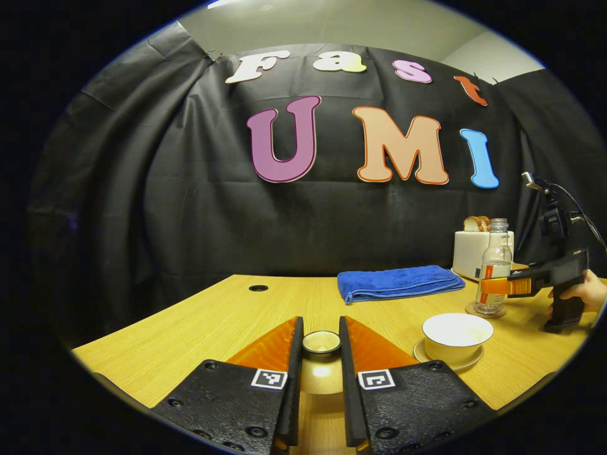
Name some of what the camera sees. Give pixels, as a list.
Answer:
- cup [457, 337]
- lid [321, 342]

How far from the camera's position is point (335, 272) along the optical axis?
2.046 ft

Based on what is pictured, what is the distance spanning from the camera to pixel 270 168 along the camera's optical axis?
1.990 feet

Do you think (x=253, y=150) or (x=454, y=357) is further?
(x=253, y=150)

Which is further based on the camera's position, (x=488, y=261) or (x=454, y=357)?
(x=488, y=261)

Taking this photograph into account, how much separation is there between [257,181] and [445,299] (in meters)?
0.650

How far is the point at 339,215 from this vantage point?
0.606 metres

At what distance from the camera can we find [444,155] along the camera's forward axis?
1.774 ft

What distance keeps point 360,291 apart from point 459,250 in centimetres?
39.2

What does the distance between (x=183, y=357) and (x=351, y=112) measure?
0.800m

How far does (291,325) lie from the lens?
0.447ft

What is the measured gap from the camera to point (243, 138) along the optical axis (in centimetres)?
61.8

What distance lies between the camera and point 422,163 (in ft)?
1.815

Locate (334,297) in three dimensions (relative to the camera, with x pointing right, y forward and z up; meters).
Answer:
(0.069, 0.441, -0.185)

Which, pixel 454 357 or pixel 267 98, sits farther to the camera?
pixel 267 98

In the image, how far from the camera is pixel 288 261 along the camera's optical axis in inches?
25.32

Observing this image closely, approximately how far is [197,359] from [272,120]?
69.5 centimetres

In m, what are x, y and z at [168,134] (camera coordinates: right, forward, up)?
(-0.457, 0.493, 0.347)
